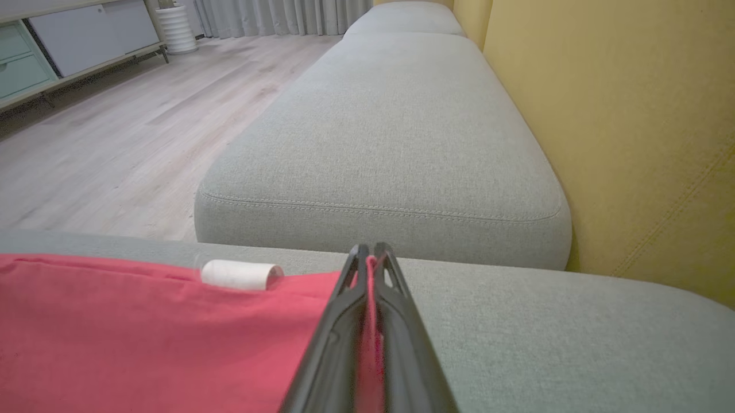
- distance from camera to the grey cushions seen at (395, 126)?
A) 93.6 centimeters
B) 45.9 centimeters
C) 390.0 centimeters
D) 191.1 centimeters
- B) 45.9 centimeters
- Guess how far the low cabinet seen at (63, 46) is from the lens.
A) 88.4 centimeters
B) 153.2 centimeters
C) 265.3 centimeters
D) 51.0 centimeters
- B) 153.2 centimeters
- Measure the grey cushions seen at (395, 126) to the point at (632, 85), straight line.
A) 15.5 centimeters
B) 29.8 centimeters
C) 8.1 centimeters
D) 4.2 centimeters
- B) 29.8 centimeters
- How far is it from the point at (575, 101) over to the low cabinet seen at (63, 46)?
A) 253.2 centimeters
B) 377.2 centimeters
- A) 253.2 centimeters
- How far is the point at (632, 85) from where the picture was taken?
A) 31.3 centimeters
B) 15.8 centimeters
- A) 31.3 centimeters
